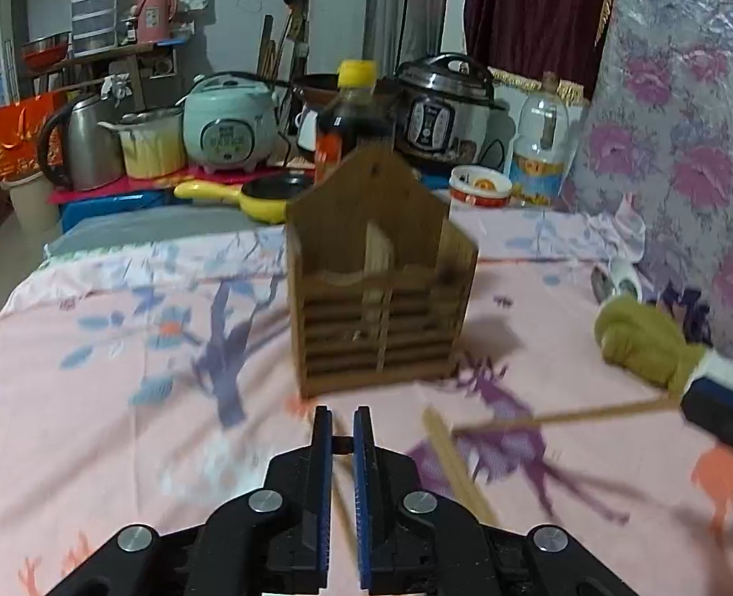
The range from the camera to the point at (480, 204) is 71.5 cm.
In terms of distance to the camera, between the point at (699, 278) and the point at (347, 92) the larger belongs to the point at (699, 278).
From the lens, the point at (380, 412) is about 34.3 cm away.
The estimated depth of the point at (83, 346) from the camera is 37.4 cm.
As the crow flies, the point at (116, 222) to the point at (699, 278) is 102.8 cm.
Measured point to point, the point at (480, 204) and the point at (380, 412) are 49.3 cm apart.
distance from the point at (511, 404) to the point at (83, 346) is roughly 43.6 cm
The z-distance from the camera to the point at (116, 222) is 67.8 cm.
